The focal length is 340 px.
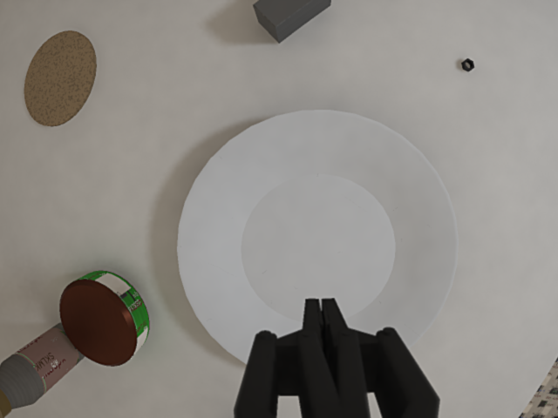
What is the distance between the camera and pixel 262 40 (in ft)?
0.815

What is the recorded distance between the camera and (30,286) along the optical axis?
0.972 ft

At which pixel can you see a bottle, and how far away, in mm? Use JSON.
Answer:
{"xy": [30, 373], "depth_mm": 213}

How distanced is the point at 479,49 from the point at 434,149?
0.102m

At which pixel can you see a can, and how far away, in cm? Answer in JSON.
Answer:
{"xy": [104, 318], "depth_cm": 25.2}

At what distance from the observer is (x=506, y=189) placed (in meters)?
0.246

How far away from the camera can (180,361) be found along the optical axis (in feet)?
0.949

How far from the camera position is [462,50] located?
235 millimetres

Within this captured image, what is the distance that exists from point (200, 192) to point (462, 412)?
1.100 feet

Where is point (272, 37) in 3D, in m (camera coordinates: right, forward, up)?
(-0.007, 0.248, 0.136)

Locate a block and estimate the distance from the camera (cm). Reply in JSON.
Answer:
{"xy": [287, 15], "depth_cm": 21.2}

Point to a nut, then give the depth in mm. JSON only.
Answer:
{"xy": [466, 67], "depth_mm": 232}

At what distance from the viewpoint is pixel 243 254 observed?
0.874 feet

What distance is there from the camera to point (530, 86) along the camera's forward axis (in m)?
0.232

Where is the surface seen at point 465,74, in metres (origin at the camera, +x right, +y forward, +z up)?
(0.153, 0.237, 0.112)

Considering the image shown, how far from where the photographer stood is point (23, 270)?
0.295 m

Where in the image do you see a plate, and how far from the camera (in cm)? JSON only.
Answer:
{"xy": [316, 230], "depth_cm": 25.9}

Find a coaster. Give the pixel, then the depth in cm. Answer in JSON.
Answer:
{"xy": [60, 78], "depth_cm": 26.2}

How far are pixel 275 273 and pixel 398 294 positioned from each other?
10.1cm

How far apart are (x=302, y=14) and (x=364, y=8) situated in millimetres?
59
